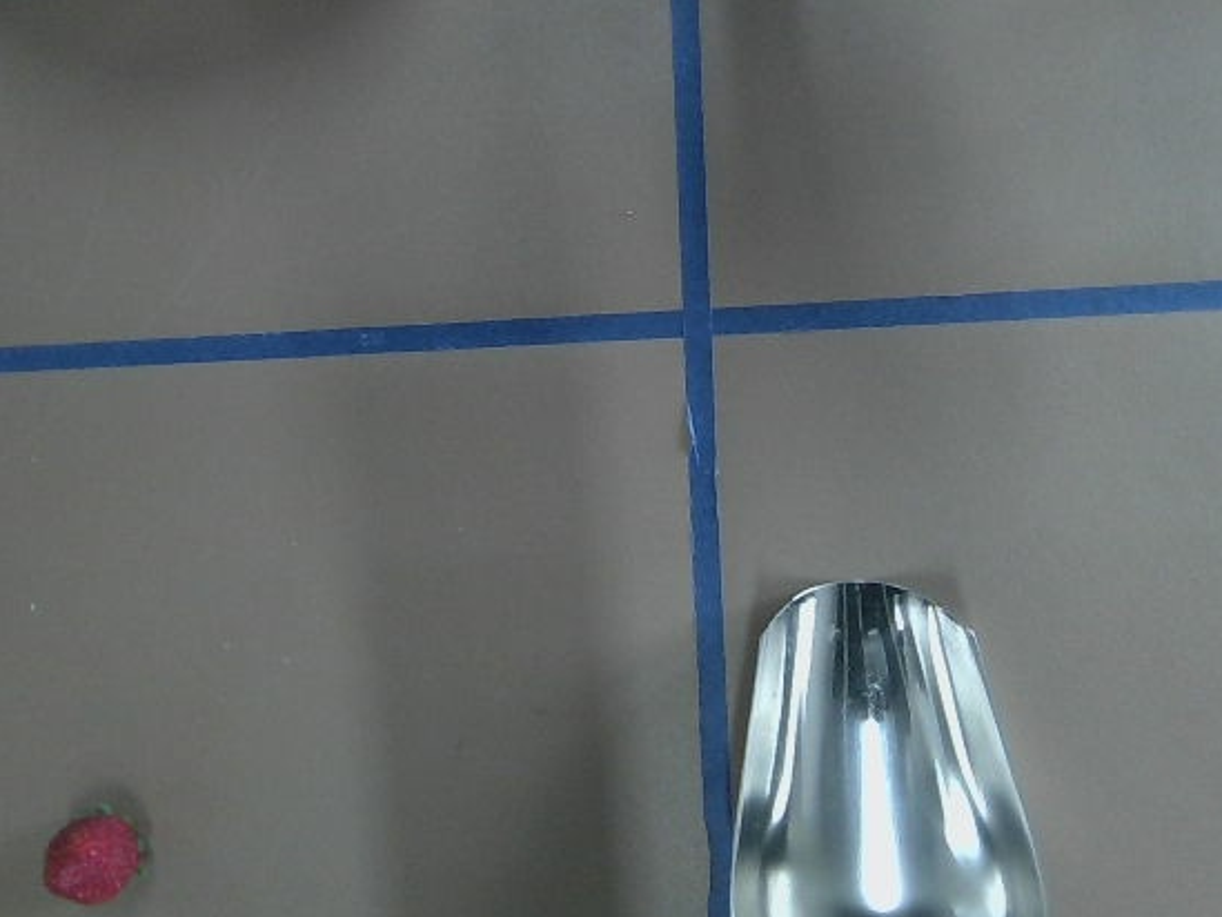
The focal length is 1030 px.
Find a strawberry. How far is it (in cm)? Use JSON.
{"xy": [94, 853], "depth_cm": 36.5}
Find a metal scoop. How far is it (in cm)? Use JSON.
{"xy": [880, 826], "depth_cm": 33.6}
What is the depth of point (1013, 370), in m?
0.358
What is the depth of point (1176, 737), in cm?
35.1
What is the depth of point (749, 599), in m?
0.367
